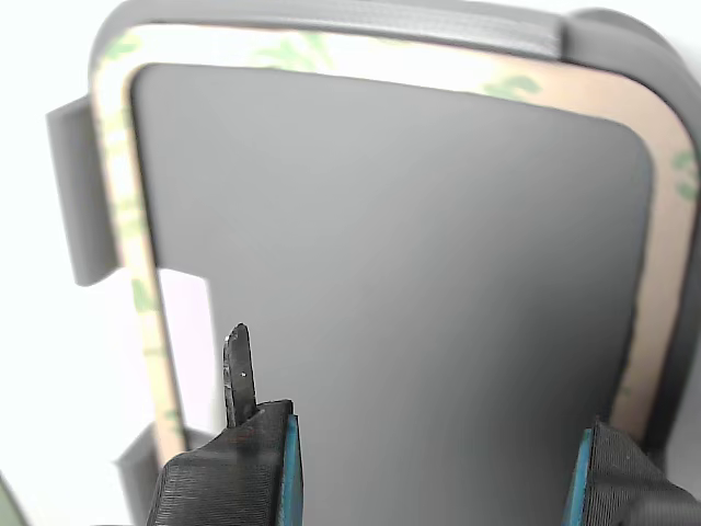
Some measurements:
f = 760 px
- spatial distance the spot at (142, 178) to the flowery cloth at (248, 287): not in this picture
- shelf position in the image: not in the image
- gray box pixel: (416, 285)
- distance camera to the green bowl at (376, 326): not in frame
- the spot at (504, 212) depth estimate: 17.8 cm
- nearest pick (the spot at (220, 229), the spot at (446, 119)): the spot at (446, 119)
